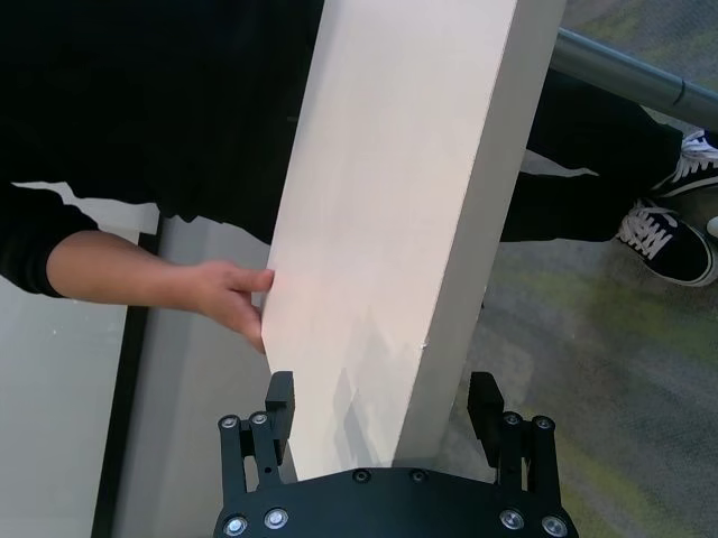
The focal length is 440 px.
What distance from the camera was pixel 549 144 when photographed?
69.9cm

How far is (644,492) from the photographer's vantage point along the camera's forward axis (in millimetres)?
821

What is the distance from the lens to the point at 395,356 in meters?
0.15

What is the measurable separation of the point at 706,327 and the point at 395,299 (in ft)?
2.85

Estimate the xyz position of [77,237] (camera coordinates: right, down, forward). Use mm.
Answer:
(-329, -44, 521)

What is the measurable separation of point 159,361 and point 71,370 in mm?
231

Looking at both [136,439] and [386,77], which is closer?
[386,77]

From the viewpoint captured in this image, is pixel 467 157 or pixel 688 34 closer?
pixel 467 157

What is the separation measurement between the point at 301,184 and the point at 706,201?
32.24 inches

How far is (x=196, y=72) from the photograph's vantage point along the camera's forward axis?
487 millimetres

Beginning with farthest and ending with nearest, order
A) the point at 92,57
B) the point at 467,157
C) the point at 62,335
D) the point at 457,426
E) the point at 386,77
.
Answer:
the point at 457,426
the point at 62,335
the point at 92,57
the point at 386,77
the point at 467,157

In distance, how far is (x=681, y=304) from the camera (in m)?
0.82

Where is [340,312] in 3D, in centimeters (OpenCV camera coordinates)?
(-0.7, 1.9, 21.8)

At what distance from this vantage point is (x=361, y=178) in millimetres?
222

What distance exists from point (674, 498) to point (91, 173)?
1056 mm

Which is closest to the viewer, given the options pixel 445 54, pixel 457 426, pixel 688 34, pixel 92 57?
pixel 445 54

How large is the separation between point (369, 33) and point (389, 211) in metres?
0.14

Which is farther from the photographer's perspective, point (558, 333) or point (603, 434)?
point (558, 333)

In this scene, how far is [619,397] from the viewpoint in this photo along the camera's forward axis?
0.90 m

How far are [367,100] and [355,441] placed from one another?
173 millimetres

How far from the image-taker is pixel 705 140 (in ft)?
2.45

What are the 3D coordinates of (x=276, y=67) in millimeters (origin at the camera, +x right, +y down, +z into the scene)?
(-92, -245, 520)

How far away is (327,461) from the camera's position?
19.8cm
